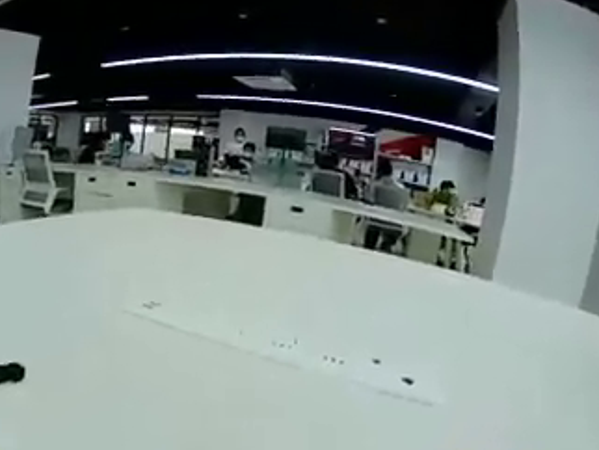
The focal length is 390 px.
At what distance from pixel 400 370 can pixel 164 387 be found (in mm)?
194

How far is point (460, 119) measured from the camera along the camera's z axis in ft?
16.15

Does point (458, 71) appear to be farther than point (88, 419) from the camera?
Yes

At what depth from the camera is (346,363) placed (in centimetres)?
30.6

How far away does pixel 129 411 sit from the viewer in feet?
0.61

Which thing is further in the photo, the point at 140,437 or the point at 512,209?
the point at 512,209

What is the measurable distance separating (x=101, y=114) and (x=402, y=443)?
5.65 m

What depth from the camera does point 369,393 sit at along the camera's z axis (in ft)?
0.86

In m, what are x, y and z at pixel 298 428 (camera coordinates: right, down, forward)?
(0.003, 0.117, 0.206)

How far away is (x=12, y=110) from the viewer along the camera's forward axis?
12.389 ft

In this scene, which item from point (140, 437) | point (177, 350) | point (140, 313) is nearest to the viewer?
point (140, 437)

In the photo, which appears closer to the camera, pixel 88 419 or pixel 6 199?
pixel 88 419

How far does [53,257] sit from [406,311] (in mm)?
481

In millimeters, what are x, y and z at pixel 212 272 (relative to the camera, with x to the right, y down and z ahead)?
(-115, 63, 511)

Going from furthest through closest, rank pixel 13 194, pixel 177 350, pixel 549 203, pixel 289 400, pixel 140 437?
pixel 13 194 > pixel 549 203 > pixel 177 350 > pixel 289 400 > pixel 140 437

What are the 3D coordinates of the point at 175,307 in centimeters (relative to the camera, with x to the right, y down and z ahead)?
(-11.9, 7.9, 36.1)

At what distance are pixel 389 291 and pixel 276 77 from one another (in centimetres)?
482.0

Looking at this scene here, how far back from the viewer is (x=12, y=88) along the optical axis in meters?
3.73

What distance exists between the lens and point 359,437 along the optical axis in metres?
0.20

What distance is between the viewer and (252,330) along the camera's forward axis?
0.34m

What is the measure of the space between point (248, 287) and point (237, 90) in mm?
5014

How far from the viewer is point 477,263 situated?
99.14 inches

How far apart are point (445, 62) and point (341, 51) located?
3.983 ft
